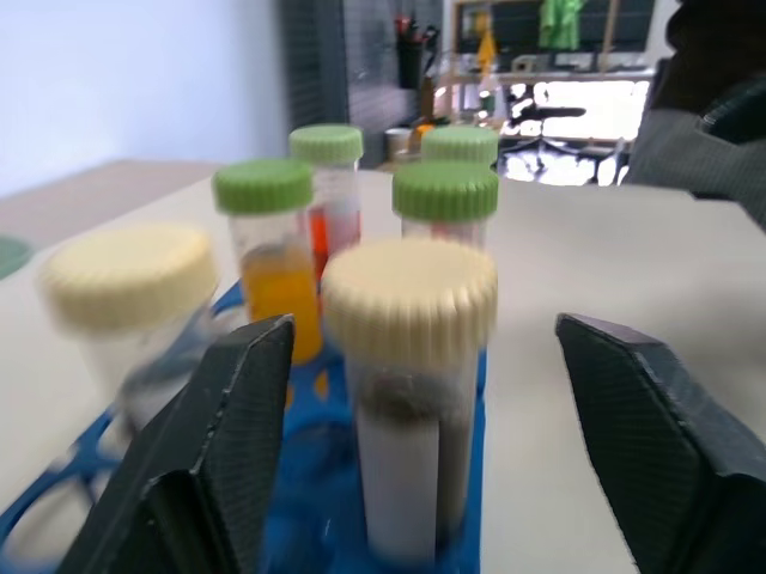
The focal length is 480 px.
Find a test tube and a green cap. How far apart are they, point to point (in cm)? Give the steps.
Test tube: at (265, 194), depth: about 16.5 cm
Green cap: at (432, 190), depth: about 15.0 cm
Offset across the image: about 5.7 cm
Depth offset = 16.5 - 15.0 = 1.5 cm
Straight-line distance = sqrt(offset across the image^2 + depth offset^2) = sqrt(5.7^2 + 1.5^2) = 5.9 cm
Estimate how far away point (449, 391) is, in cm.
10.6
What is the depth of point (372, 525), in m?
0.13
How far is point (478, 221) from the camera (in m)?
0.16
